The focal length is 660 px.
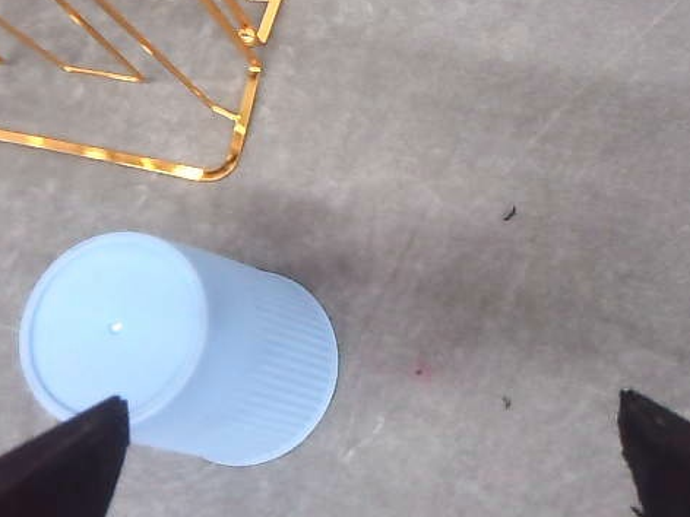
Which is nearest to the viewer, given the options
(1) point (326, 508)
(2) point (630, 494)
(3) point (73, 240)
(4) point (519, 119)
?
(2) point (630, 494)

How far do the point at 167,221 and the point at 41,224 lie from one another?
0.064m

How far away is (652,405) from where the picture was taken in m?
0.100

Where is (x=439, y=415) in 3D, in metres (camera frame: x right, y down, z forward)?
(0.039, 0.064, 0.269)

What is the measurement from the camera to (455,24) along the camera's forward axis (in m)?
0.311

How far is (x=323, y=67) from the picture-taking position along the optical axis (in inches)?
12.57

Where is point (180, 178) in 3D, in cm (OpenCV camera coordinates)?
(-7.8, -3.8, 32.0)

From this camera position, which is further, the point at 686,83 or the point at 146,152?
the point at 146,152

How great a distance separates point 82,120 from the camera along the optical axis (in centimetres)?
33.9

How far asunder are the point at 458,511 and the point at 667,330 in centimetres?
11.0

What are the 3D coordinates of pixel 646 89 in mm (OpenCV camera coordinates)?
(132, -74, 285)

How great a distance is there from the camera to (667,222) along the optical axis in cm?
26.9

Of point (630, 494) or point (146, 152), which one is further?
point (146, 152)

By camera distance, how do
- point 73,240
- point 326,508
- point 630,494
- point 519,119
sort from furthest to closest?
point 73,240
point 519,119
point 326,508
point 630,494

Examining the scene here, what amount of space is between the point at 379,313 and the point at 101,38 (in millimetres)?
166

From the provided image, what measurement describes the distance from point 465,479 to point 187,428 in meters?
0.119

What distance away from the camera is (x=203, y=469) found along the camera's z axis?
283mm

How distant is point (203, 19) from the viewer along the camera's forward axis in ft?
1.113

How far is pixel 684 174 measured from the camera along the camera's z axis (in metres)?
0.272

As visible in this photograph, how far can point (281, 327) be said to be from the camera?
22.9cm

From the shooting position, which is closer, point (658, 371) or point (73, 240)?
point (658, 371)

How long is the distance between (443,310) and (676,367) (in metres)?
0.093

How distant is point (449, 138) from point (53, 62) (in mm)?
202
